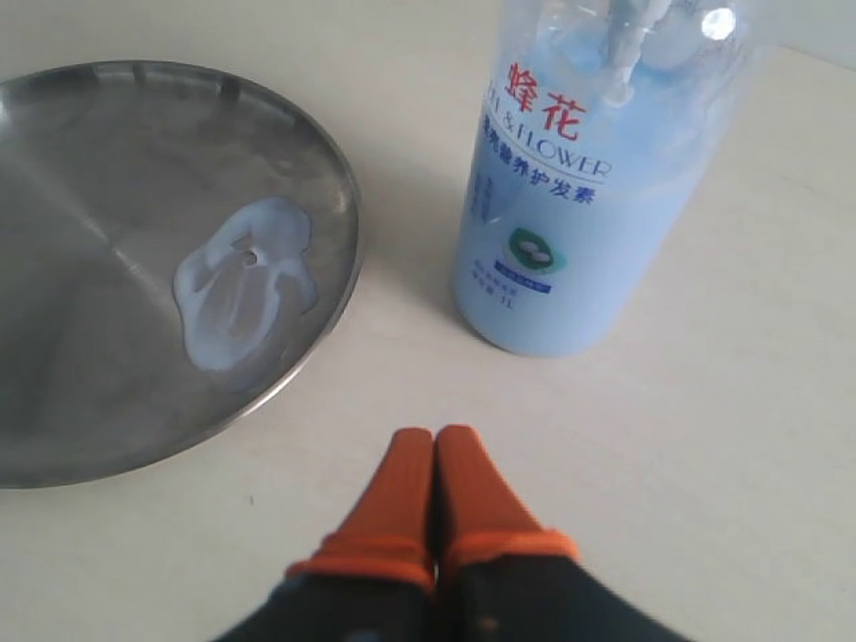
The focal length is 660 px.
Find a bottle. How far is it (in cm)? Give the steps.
Position in the image: (589, 202)
Edges: (475, 143), (693, 189)
Apparent size = sqrt((693 - 475)**2 + (189 - 143)**2) = 223 px
Actual size ~ 8.3 cm
Depth = focal length * actual size / apparent size = 660 * 8.3 / 223 = 24.6 cm
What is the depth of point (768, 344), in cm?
34.3
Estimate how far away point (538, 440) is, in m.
0.304
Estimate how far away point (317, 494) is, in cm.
28.4
